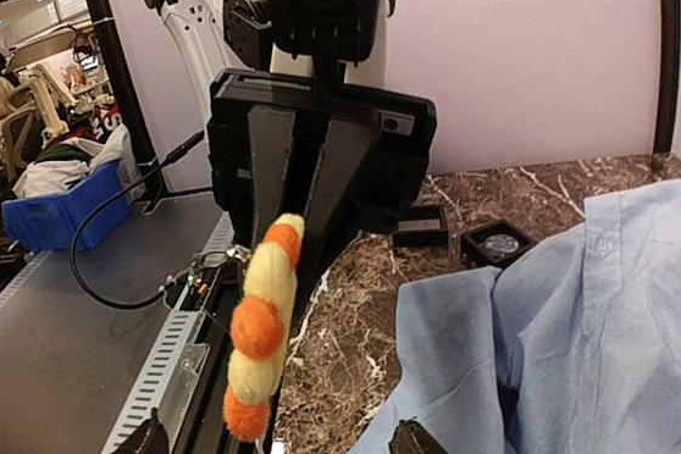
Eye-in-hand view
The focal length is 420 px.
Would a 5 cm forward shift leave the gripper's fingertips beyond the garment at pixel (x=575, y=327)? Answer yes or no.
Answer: no
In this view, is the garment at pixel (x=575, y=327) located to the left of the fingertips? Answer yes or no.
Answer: no
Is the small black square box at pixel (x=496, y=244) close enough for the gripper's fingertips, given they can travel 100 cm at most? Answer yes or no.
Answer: yes
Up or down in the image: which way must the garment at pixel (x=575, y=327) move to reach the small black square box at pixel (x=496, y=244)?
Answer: up
